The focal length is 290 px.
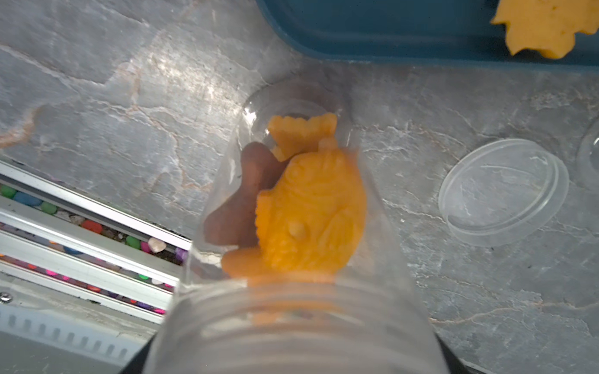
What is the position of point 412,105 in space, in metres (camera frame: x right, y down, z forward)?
(0.058, -0.040, 0.148)

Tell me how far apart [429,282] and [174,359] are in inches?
7.92

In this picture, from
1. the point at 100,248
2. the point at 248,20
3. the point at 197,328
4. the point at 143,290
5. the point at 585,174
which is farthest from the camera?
the point at 143,290

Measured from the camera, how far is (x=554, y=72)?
0.463ft

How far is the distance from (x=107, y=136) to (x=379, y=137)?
148 millimetres

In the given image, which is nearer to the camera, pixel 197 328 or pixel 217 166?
pixel 197 328

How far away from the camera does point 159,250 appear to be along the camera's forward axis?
0.720ft

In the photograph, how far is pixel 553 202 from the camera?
18.7 centimetres

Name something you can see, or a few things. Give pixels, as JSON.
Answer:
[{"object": "clear plastic jar", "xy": [296, 265]}]

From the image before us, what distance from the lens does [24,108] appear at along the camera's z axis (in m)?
0.143

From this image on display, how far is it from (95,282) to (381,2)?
10.02 inches

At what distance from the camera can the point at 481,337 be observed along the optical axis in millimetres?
270

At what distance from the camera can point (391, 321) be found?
0.243 ft

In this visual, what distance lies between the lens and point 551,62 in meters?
0.127

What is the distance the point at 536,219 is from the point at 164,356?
0.222 metres

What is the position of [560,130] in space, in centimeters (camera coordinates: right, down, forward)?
(14.1, -2.9, 15.9)

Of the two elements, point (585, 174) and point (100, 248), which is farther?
point (100, 248)

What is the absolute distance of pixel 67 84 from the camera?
0.137m
